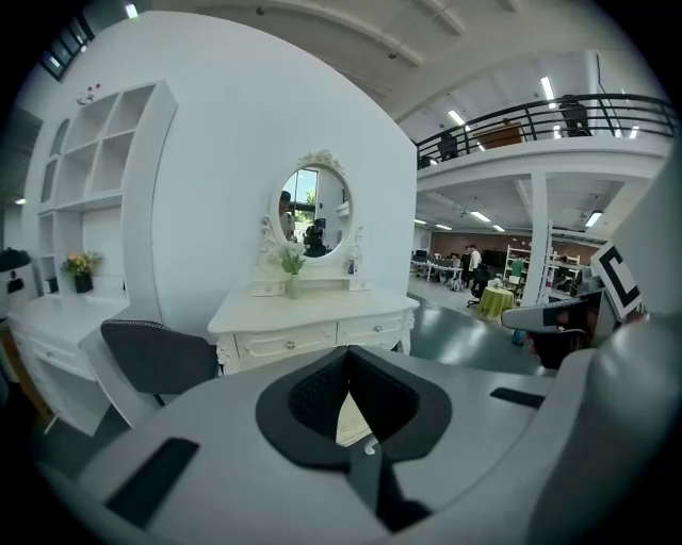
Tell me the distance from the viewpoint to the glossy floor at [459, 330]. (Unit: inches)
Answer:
80.3
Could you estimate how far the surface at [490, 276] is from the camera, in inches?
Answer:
124.7
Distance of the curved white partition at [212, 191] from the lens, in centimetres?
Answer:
65.3
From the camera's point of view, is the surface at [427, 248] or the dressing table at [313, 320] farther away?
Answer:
surface at [427, 248]
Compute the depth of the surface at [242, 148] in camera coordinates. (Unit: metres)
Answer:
0.663
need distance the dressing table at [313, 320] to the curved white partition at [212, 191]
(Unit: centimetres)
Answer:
83.1
